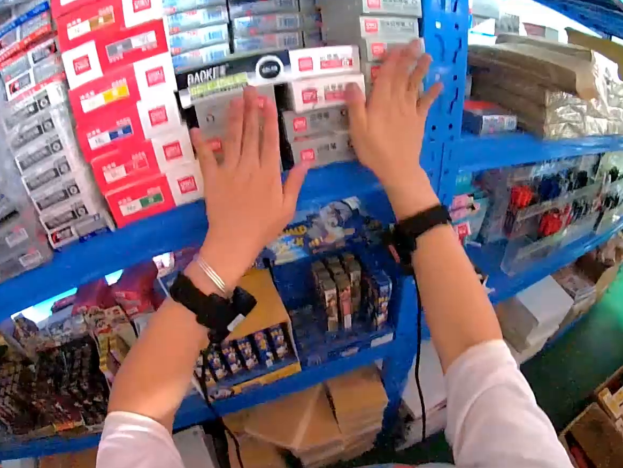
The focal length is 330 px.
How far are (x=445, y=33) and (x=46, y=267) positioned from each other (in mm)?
580

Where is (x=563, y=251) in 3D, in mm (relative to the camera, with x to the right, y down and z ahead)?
(886, 29, 918)

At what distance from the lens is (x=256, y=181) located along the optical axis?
32.4cm

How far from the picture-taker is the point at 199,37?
1.324 feet

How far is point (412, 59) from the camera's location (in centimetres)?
33.1

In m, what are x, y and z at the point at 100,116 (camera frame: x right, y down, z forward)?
(-0.216, -0.128, 0.275)

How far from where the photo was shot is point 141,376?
0.907 ft

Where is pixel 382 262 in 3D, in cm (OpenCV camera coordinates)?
(14.7, 5.8, 67.8)

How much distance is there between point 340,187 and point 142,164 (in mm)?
480

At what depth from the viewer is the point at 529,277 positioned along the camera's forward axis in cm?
87.0

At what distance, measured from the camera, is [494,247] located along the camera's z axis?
0.893m

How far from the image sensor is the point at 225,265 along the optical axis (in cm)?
33.2

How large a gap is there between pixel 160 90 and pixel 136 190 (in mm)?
110

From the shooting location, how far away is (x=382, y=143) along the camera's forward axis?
34.5 cm

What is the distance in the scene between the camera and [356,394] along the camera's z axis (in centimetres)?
84.3

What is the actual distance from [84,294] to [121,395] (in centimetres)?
42.1

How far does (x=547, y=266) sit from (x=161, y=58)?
1.156 m
